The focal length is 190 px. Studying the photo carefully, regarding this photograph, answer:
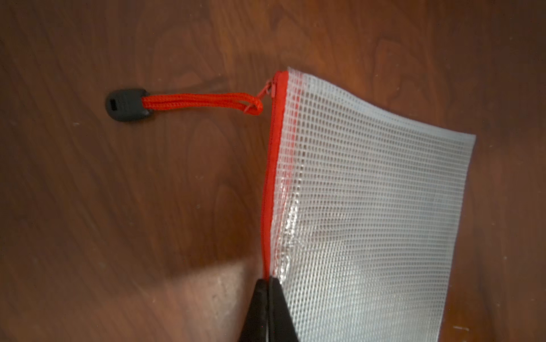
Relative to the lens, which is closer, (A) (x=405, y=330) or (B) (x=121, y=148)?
(B) (x=121, y=148)

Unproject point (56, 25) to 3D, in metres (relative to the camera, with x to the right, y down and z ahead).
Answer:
(-0.106, -0.069, 0.095)

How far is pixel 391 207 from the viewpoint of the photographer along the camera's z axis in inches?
5.09

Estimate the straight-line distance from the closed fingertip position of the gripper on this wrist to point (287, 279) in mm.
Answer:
24

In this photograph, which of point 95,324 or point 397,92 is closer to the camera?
point 95,324

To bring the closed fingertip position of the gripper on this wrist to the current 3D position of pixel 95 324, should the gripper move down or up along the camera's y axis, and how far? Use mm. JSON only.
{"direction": "down", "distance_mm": 29}

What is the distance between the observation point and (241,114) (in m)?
0.12

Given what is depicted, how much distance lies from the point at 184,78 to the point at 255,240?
0.10m

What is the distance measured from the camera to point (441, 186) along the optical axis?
5.69 inches

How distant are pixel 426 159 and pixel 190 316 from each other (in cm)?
19.0

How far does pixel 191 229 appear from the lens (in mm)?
114

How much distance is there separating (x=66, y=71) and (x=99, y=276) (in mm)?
103

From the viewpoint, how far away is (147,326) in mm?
113

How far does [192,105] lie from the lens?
4.15 inches

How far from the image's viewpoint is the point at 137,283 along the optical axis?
0.11 metres

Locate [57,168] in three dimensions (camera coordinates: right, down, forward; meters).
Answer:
(-0.110, -0.002, 0.099)

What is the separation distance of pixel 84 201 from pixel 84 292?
4.8 cm

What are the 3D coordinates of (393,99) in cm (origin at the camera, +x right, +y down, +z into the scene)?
(8.7, -4.8, 13.4)

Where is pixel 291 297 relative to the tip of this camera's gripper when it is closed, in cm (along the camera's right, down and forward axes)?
(1.3, 2.0, 2.1)

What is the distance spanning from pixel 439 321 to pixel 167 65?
0.854ft

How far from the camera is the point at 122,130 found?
0.339ft

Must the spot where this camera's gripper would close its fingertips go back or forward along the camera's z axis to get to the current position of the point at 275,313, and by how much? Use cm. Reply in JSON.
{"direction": "back", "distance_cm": 2.6}

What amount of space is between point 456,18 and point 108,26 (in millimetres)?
230

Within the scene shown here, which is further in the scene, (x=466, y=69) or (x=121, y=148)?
(x=466, y=69)

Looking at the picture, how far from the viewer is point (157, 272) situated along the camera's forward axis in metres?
0.11
